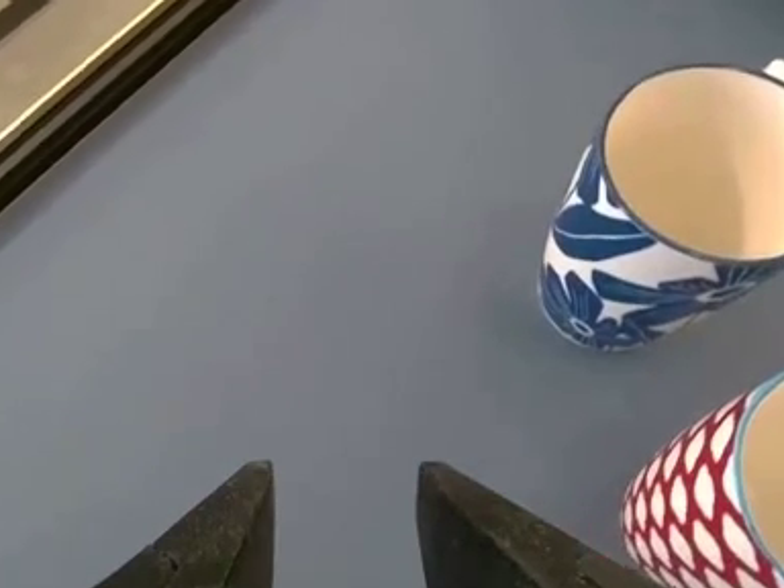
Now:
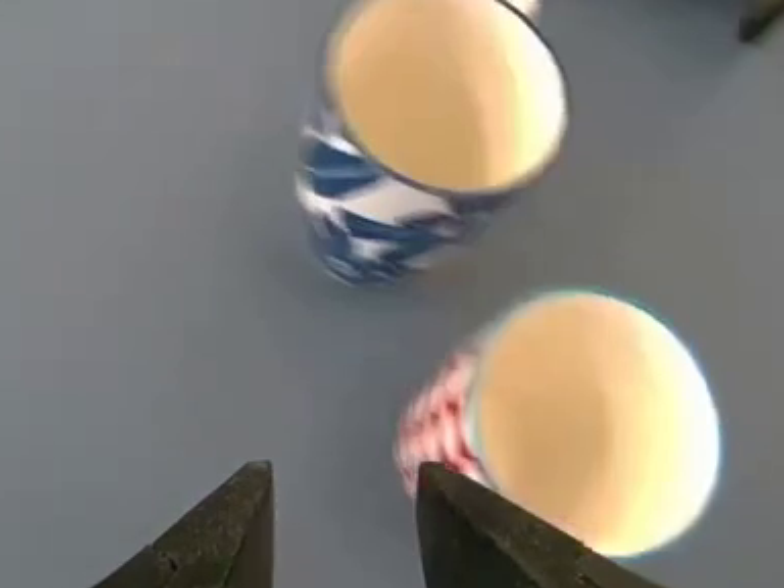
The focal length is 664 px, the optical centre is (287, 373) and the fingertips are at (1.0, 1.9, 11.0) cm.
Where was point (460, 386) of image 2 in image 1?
[719, 443]
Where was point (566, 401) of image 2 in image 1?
out of view
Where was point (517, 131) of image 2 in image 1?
out of view
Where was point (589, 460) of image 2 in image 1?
out of view
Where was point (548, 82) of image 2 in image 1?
out of view
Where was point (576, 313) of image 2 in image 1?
out of view
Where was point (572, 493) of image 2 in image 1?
out of view
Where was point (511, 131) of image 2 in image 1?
out of view
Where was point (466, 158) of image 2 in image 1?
[728, 229]
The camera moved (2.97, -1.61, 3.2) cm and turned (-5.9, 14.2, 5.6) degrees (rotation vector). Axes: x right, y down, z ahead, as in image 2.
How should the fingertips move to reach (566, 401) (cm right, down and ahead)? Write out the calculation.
In image 1: out of view, so can't triangulate
Estimated depth ≈ 25.5 cm
Right of the camera = (x − centre x) × depth / focal length = (566 − 287) × 25.5 / 664 = 10.7 cm
Down from the camera = (y − centre y) × depth / focal length = (401 − 373) × 25.5 / 664 = 1.1 cm
Offset = (right, down, depth) − fingertips = (10.7, 1.1, 25.5) − (1.0, 1.9, 11.0) = (9.7, -0.8, 14.5) cm
Between the fingers? no
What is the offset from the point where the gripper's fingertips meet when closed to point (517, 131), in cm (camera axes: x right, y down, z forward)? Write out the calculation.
In image 1: out of view, so can't triangulate
Estimated depth ≈ 23.4 cm
Right of the camera = (x − centre x) × depth / focal length = (517 − 287) × 23.4 / 664 = 8.1 cm
Down from the camera = (y − centre y) × depth / focal length = (131 − 373) × 23.4 / 664 = -8.5 cm
Offset = (right, down, depth) − fingertips = (8.1, -8.5, 23.4) − (1.0, 1.9, 11.0) = (7.1, -10.4, 12.4) cm
Between the fingers? no
